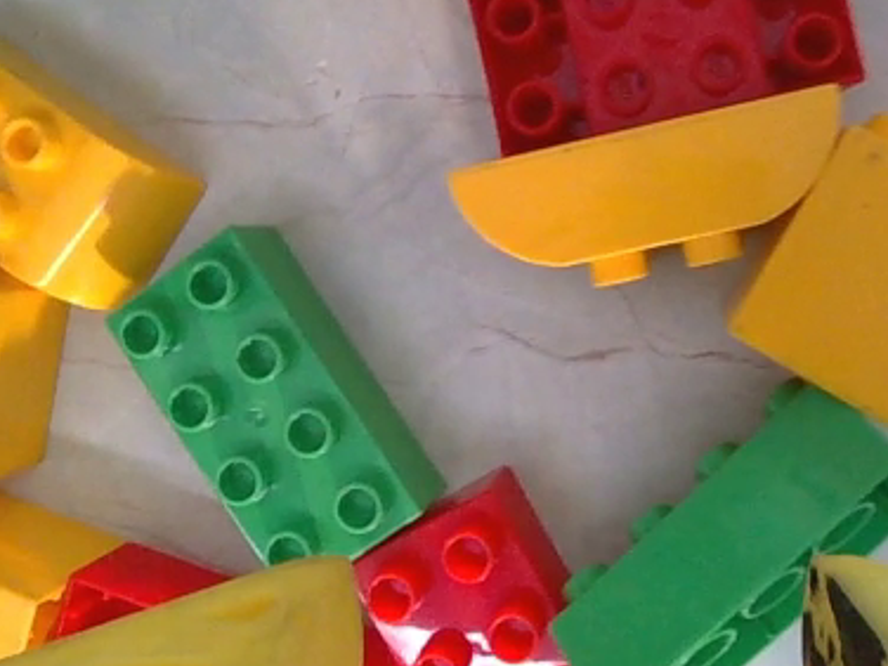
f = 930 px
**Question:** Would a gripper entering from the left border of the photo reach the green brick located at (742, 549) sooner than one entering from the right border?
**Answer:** No.

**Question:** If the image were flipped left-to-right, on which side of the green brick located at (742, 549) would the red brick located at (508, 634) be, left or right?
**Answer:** Right.

